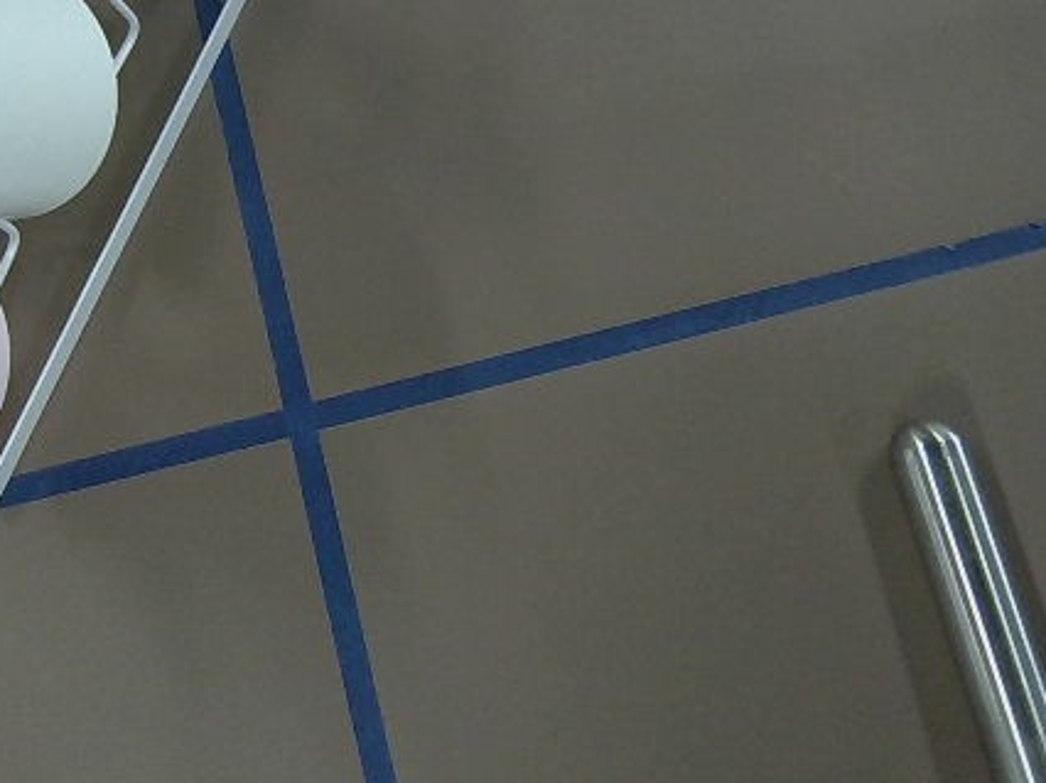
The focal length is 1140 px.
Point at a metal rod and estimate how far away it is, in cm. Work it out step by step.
Pixel: (1044, 769)
Edge pixels: (954, 644), (1037, 614)
Apparent size = √((1037 - 954)² + (644 - 614)²) = 88 px
Physical size ≈ 2.9 cm
Depth = focal length · physical size / apparent size = 1140 · 2.9 / 88 = 37.6 cm
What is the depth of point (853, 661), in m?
0.373
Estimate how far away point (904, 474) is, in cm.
37.3
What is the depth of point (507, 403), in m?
0.392
